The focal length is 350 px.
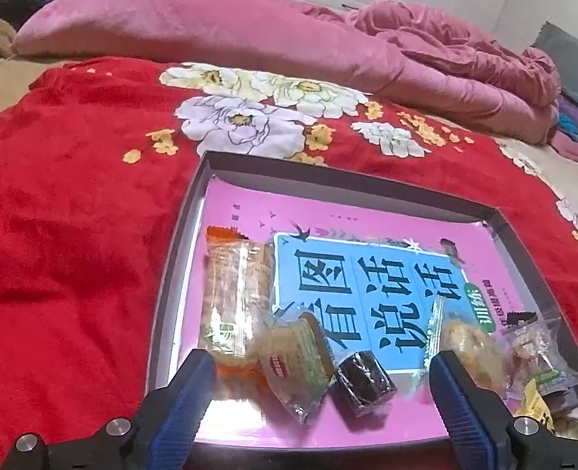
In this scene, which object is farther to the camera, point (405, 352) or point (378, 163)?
point (378, 163)

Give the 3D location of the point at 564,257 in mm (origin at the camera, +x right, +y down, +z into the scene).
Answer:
(340, 21, 339)

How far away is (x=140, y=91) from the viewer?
1.284 ft

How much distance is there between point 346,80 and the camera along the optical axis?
0.594 m

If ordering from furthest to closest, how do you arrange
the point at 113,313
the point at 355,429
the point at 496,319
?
1. the point at 496,319
2. the point at 113,313
3. the point at 355,429

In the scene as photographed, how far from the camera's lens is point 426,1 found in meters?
2.103

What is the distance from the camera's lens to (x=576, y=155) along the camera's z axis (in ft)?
3.366

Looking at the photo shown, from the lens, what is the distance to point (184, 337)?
0.187 m

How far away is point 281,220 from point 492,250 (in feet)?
0.706

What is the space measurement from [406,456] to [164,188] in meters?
0.259

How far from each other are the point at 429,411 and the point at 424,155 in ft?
1.039

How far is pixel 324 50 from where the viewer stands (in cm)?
58.7

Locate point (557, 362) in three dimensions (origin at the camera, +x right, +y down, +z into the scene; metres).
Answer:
(0.176, 0.082, 0.170)

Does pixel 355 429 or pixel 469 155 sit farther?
pixel 469 155

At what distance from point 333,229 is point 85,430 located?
232mm

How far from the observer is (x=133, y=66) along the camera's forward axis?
46.0cm

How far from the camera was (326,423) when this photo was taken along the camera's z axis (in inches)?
6.56

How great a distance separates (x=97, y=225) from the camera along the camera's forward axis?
226 mm

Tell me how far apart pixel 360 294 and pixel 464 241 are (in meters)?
0.149

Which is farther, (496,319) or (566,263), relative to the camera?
(566,263)

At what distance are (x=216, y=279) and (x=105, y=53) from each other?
555mm

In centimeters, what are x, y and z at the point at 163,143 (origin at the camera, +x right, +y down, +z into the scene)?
(-12.5, -9.1, 32.5)

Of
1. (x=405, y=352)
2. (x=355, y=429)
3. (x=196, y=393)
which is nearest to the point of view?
(x=196, y=393)
